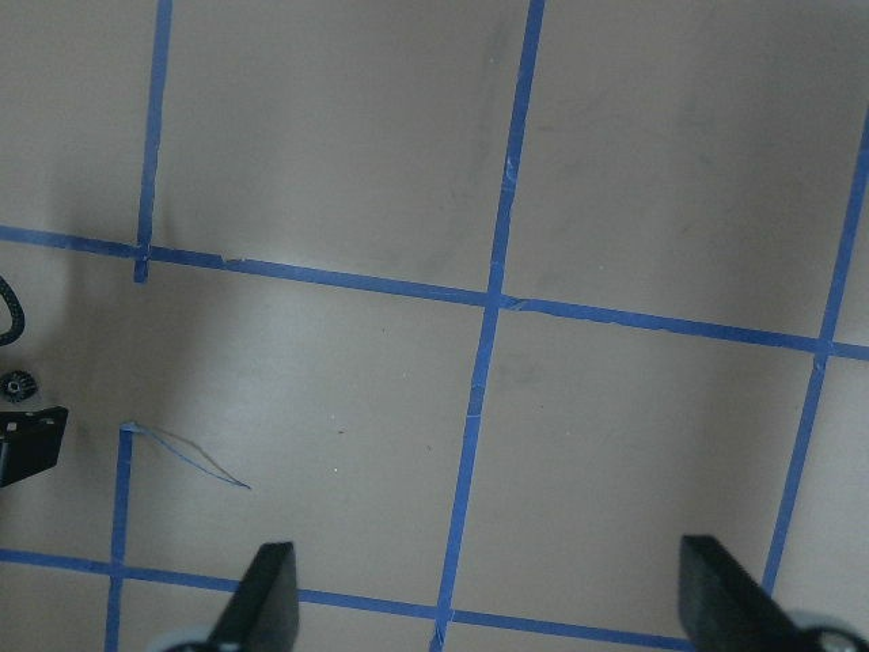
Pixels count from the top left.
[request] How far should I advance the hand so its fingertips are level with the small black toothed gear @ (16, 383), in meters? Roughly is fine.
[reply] For the fingertips to be even with the small black toothed gear @ (16, 383), the arm must advance 0.29 metres.
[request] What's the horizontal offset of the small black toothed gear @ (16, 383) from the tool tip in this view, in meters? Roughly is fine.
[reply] The sideways correction needed to align the end effector with the small black toothed gear @ (16, 383) is 0.31 metres to the left.
